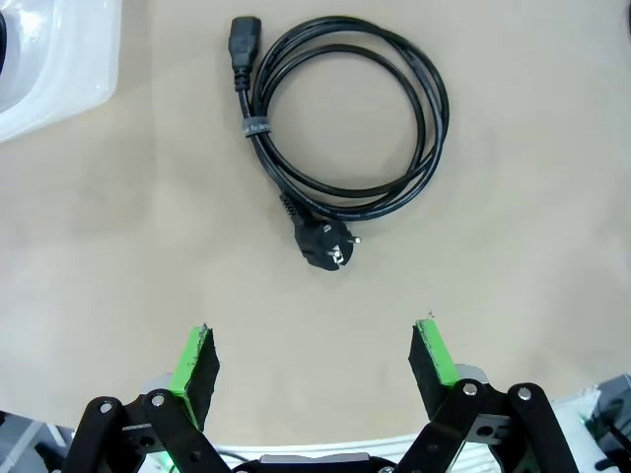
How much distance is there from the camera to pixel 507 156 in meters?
0.28

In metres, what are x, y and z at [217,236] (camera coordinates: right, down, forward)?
(-0.078, -0.005, 0.281)

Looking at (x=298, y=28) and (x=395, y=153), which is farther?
(x=395, y=153)

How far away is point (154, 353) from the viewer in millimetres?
306

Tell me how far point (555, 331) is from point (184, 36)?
1.522 ft

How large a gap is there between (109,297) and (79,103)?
6.81 inches

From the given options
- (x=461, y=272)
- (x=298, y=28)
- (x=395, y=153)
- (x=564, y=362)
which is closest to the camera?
(x=298, y=28)

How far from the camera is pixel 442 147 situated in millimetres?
271

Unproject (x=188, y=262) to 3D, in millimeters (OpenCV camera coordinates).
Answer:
(-105, 17, 286)

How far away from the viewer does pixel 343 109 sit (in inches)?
10.31

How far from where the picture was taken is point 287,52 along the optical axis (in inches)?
9.50

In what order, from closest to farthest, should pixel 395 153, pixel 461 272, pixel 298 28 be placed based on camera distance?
1. pixel 298 28
2. pixel 395 153
3. pixel 461 272

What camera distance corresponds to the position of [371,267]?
0.965 feet

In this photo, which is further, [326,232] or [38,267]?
[38,267]

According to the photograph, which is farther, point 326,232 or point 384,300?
point 384,300

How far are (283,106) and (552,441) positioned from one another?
0.26 meters

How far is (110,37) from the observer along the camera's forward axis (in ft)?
0.72

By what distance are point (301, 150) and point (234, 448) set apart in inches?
12.53

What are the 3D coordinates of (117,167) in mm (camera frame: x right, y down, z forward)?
(-164, -63, 263)

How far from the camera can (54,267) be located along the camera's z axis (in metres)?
0.28

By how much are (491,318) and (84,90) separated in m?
0.40

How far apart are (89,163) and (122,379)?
216mm

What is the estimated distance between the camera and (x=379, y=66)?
254mm
